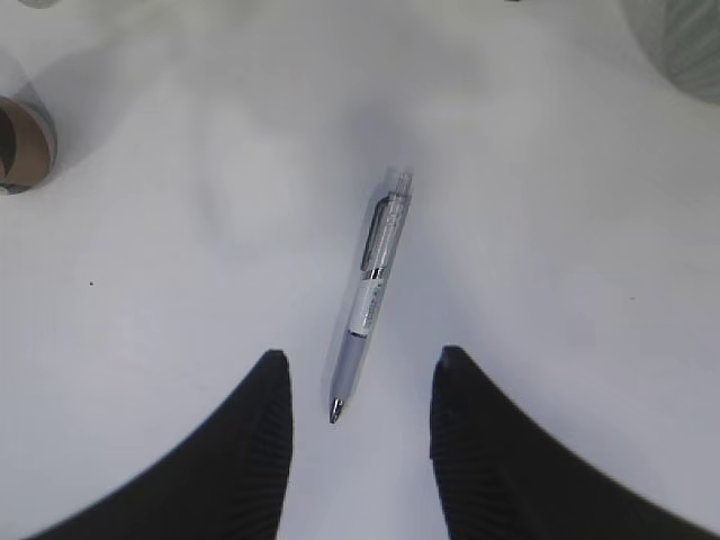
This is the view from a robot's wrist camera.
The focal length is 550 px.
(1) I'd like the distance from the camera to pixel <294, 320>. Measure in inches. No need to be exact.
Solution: It's about 13 inches away.
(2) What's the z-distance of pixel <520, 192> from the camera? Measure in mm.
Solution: 307 millimetres or so.
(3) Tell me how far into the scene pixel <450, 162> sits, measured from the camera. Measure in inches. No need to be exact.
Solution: Its depth is about 12 inches.
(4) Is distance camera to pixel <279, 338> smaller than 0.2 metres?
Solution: No.
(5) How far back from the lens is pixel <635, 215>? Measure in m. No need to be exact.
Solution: Somewhere near 0.30 metres.
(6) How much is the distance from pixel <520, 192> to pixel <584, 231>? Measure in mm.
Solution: Estimated: 40 millimetres.
